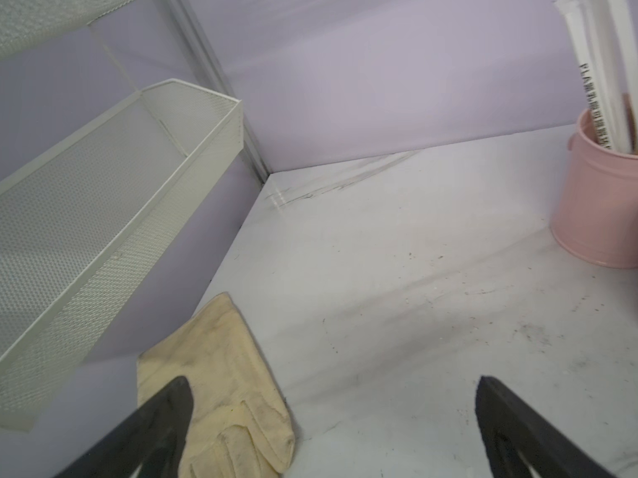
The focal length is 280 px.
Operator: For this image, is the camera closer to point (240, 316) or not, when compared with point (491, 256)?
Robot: no
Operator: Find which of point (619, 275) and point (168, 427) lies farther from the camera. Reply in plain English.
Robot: That would be point (619, 275).
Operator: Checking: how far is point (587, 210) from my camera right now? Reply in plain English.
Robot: The depth is 23.4cm.
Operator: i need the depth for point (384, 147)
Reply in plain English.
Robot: Roughly 53.1cm from the viewpoint.
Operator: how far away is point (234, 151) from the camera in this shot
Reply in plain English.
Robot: Roughly 37.3cm.
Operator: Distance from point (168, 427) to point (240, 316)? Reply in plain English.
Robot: roughly 30.2cm
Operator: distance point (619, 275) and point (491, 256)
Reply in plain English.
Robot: Somewhere around 10.4cm.
